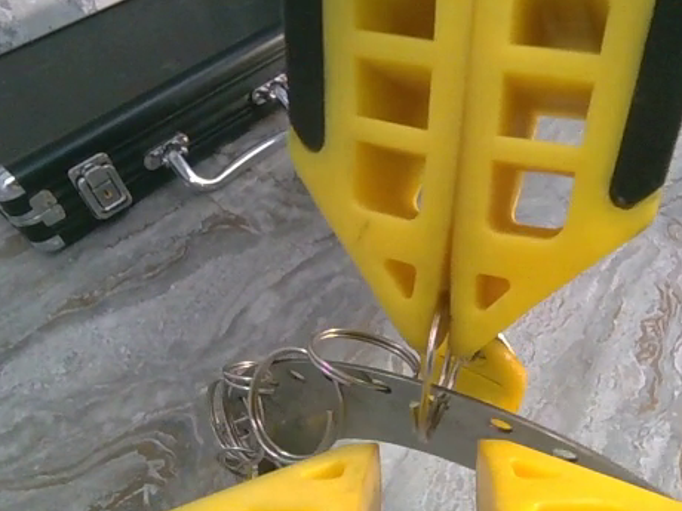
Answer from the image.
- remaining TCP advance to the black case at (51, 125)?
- 0.302 meters.
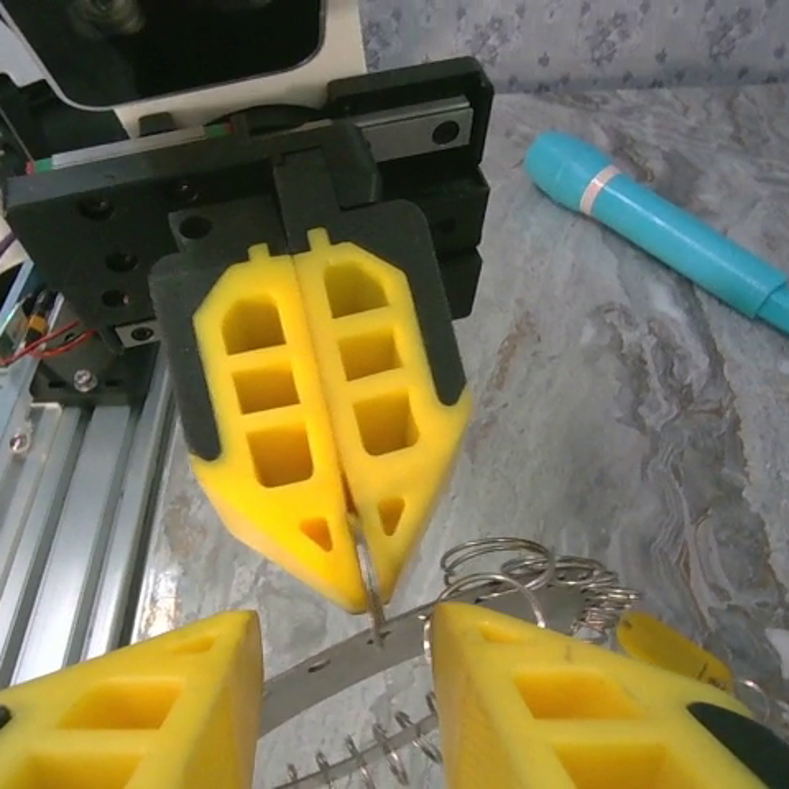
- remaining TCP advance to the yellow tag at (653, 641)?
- 0.137 meters.
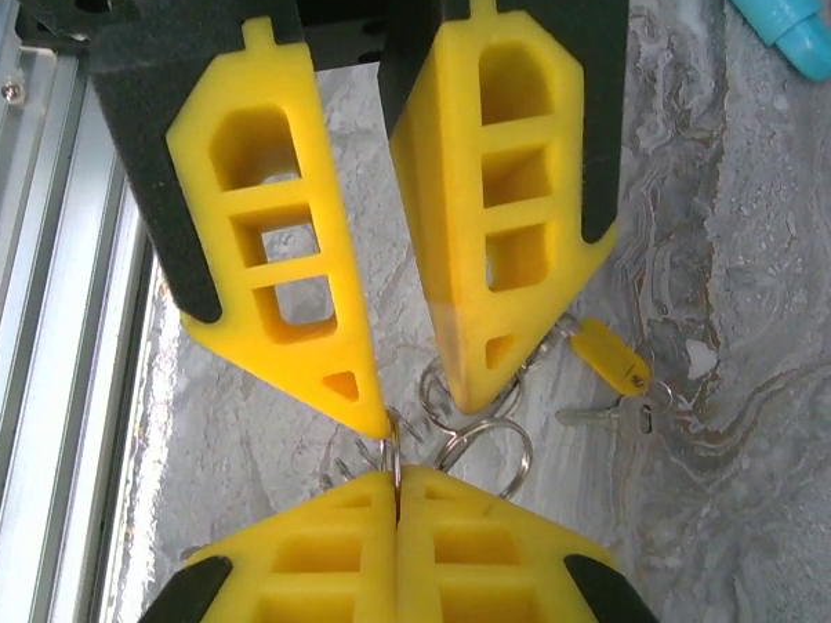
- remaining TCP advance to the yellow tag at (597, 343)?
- 0.176 meters.
